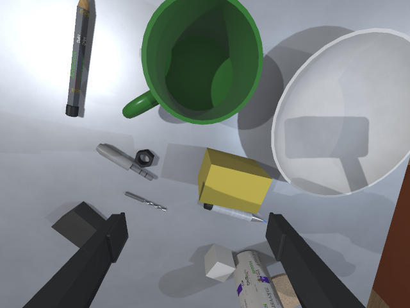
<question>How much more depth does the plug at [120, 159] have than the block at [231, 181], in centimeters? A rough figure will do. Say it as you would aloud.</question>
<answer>Three centimetres.</answer>
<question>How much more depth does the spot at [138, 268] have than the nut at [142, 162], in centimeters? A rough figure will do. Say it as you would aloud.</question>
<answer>Six centimetres.</answer>
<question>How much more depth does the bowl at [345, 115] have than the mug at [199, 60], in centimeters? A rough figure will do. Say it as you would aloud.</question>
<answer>Three centimetres.</answer>
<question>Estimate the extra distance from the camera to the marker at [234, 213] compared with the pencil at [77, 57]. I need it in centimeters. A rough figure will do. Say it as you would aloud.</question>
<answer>Seven centimetres.</answer>
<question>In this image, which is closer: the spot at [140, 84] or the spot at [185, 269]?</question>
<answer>The spot at [140, 84].</answer>
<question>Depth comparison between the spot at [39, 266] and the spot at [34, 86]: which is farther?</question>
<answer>The spot at [39, 266].</answer>
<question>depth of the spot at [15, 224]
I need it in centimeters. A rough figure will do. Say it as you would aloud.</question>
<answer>Twenty-three centimetres.</answer>
